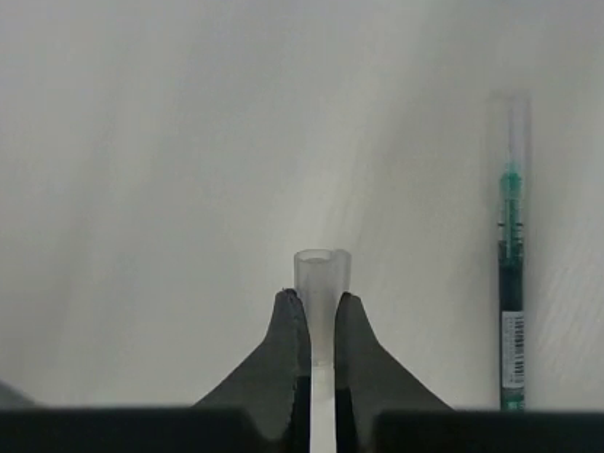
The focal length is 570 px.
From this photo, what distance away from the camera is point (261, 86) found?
0.27 meters

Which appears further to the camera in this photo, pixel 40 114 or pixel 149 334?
pixel 40 114

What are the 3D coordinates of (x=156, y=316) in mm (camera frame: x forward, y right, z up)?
(286, -72, -45)

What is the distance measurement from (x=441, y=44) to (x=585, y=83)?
6.0 centimetres

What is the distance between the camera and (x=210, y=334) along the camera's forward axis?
27.5 cm

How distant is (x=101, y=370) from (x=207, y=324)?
69mm

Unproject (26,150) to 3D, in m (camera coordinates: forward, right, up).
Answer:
(0.317, -0.150, 0.041)

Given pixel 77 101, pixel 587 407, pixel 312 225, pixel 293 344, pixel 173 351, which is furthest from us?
pixel 77 101

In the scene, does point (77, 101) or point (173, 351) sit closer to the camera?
point (173, 351)

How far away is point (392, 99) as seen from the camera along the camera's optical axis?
0.801 feet

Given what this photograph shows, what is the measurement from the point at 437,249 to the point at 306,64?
10.1 cm

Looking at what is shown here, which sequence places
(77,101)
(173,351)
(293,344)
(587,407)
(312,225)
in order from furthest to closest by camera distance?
(77,101), (173,351), (312,225), (587,407), (293,344)

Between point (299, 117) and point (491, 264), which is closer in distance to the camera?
point (491, 264)

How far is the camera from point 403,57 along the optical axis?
243 mm

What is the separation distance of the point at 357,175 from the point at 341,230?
1.00 inches

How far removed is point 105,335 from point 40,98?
0.13 m

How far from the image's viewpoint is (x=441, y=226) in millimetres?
236

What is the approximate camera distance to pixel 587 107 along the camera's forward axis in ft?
0.71

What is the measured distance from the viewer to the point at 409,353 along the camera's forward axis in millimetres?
241

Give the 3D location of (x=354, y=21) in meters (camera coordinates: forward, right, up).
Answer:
(0.251, 0.023, 0.090)

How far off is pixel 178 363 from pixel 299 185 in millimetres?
106

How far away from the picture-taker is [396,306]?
0.24 m

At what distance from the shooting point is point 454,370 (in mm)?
234
